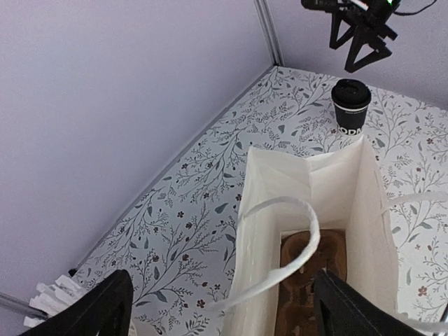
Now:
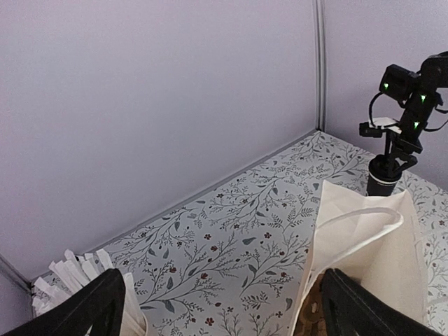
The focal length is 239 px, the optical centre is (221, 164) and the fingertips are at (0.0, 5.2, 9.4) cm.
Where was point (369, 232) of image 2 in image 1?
[329, 190]
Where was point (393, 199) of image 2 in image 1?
[348, 149]
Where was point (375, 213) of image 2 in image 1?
[328, 171]
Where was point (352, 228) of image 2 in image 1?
[307, 191]
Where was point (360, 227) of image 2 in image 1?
[316, 189]
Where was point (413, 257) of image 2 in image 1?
[382, 222]
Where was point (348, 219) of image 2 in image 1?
[298, 183]
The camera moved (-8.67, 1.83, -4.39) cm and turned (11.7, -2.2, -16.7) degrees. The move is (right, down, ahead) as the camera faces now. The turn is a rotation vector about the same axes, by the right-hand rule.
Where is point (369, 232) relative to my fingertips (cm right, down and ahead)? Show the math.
In image 1: (329, 190)
Lens distortion: too large to triangulate
Depth ≈ 24.7 cm
Right of the camera ≈ 18.1 cm
Down from the camera ≈ 8.3 cm
Offset = (right, down, depth) - fingertips = (18.1, 8.3, 24.7) - (0.0, 5.2, 9.4) = (18.1, 3.1, 15.3) cm
Between the fingers? no
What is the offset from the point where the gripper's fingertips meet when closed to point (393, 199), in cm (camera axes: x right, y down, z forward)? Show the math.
In image 1: (348, 149)
Lens distortion: too large to triangulate
Depth ≈ 22.1 cm
Right of the camera ≈ 19.5 cm
Down from the camera ≈ 3.9 cm
Offset = (right, down, depth) - fingertips = (19.5, 3.9, 22.1) - (0.0, 5.2, 9.4) = (19.5, -1.3, 12.7) cm
Between the fingers? no
